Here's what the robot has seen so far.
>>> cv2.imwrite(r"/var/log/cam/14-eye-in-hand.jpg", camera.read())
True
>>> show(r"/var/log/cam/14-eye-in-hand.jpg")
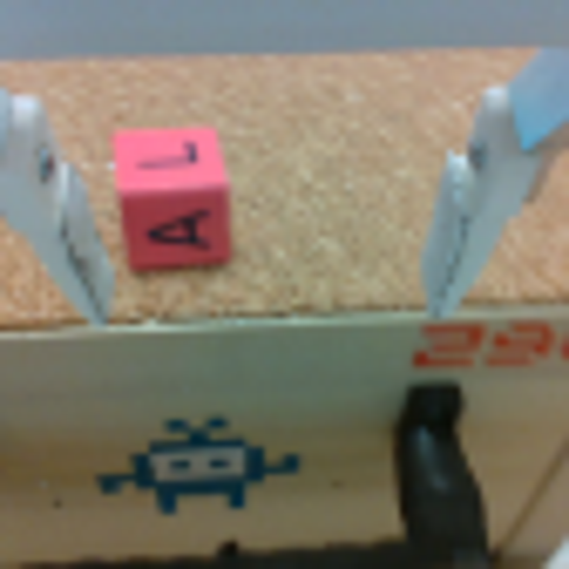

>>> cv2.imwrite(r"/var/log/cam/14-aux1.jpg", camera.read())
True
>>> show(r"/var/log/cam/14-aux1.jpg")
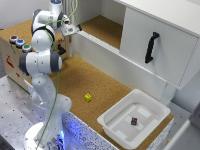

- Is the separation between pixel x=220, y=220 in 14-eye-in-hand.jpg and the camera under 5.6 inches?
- no
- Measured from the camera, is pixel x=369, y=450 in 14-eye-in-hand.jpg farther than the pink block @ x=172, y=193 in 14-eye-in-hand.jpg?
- yes
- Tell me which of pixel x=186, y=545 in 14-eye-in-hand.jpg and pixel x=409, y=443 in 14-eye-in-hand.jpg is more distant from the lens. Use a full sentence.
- Of the pair pixel x=186, y=545 in 14-eye-in-hand.jpg and pixel x=409, y=443 in 14-eye-in-hand.jpg, the one farther out is pixel x=186, y=545 in 14-eye-in-hand.jpg.
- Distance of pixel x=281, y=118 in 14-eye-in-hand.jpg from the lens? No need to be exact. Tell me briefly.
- Pixel x=281, y=118 in 14-eye-in-hand.jpg is at a depth of 13 inches.
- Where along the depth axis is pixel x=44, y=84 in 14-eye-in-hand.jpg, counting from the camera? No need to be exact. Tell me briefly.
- Pixel x=44, y=84 in 14-eye-in-hand.jpg is at a depth of 13 inches.
